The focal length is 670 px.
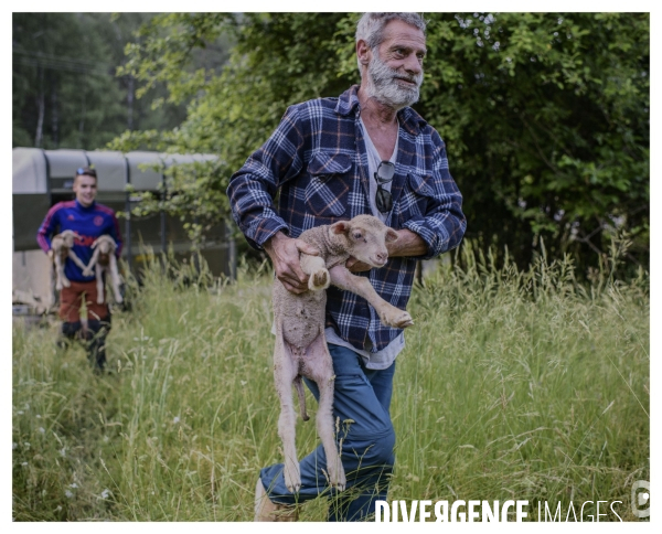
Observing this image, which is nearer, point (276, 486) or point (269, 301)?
point (276, 486)

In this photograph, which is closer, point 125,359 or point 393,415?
point 393,415

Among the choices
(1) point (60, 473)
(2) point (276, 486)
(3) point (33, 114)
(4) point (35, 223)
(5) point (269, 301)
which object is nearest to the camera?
(2) point (276, 486)

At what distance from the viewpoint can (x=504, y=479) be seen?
9.64ft

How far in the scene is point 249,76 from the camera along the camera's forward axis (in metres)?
6.27

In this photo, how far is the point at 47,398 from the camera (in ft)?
13.4

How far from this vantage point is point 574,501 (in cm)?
299

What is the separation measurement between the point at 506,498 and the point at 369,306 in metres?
1.29

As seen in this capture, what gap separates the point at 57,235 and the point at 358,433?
11.5 feet

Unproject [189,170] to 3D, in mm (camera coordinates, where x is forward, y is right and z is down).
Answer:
(6730, -1415, -964)

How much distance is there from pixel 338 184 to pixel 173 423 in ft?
5.50

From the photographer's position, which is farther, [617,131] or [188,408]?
[617,131]

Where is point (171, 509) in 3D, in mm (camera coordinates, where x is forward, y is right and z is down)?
(2916, -689, 1047)

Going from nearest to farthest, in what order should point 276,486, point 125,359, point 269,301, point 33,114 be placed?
1. point 276,486
2. point 269,301
3. point 125,359
4. point 33,114

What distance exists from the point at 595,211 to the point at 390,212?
3639 millimetres

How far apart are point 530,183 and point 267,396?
10.9 ft

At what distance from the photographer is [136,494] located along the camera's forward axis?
9.82ft

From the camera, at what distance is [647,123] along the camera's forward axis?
561cm

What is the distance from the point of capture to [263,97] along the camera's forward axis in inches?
241

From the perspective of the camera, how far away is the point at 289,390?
80.4 inches

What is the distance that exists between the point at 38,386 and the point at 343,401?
97.6 inches

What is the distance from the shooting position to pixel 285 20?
5828mm

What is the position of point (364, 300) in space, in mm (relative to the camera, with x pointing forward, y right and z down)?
(2229, 111, 111)
